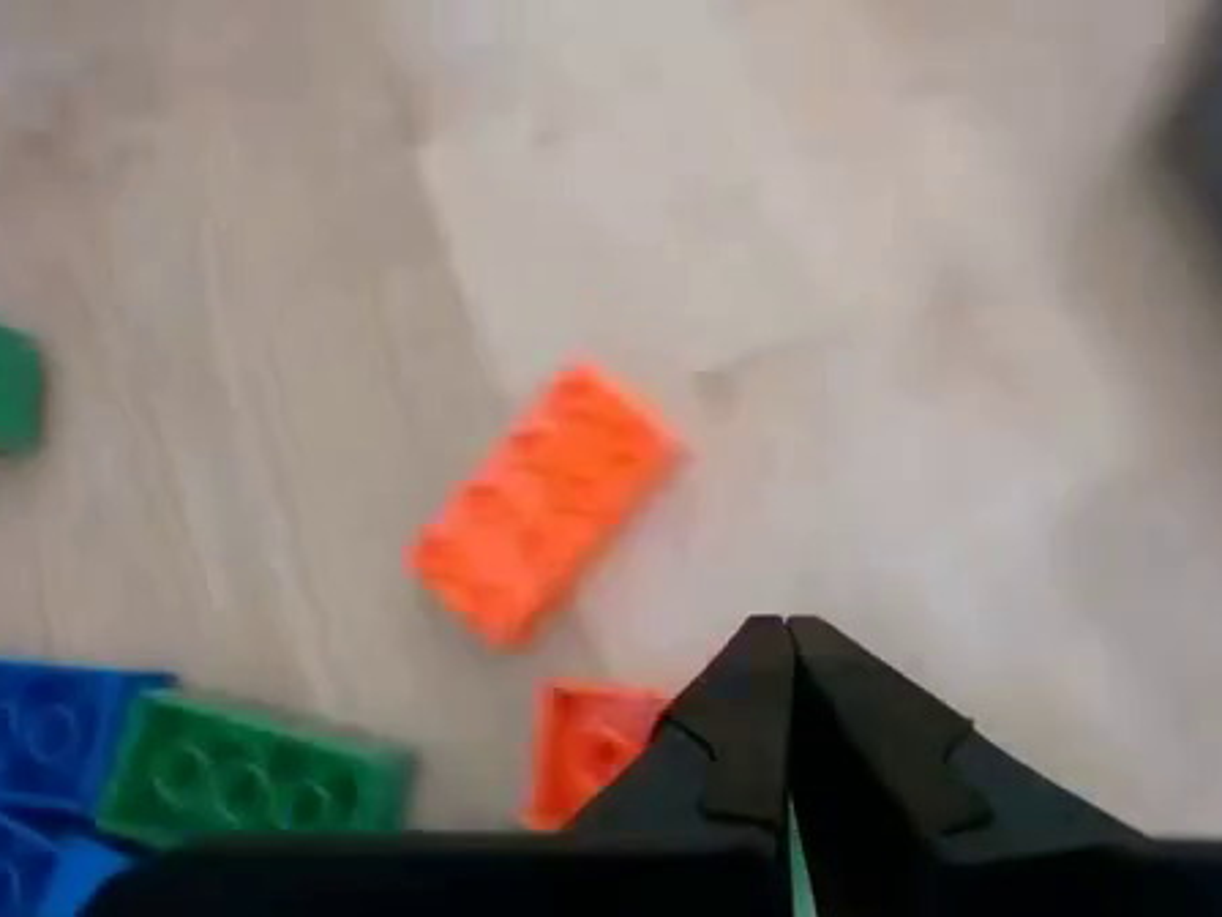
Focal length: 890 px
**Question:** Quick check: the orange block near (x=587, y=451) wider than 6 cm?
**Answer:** no

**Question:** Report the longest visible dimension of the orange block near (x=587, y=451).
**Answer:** around 6.3 cm

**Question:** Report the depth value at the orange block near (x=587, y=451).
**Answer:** around 20.6 cm

